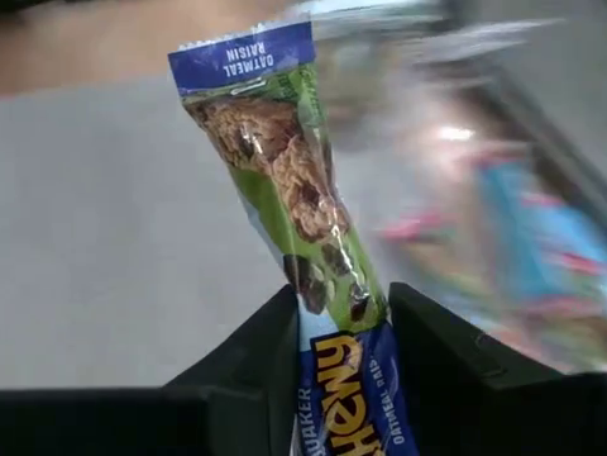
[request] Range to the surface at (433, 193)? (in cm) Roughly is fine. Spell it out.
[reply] thirty-one centimetres
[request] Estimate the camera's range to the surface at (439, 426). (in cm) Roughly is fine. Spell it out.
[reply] seven centimetres
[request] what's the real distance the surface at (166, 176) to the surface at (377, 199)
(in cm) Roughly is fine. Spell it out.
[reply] fifteen centimetres
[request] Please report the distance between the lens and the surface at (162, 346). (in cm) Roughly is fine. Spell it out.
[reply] twenty-three centimetres
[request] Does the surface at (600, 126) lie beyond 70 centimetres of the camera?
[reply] no
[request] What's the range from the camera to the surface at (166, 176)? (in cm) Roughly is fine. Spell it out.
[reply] twenty-eight centimetres
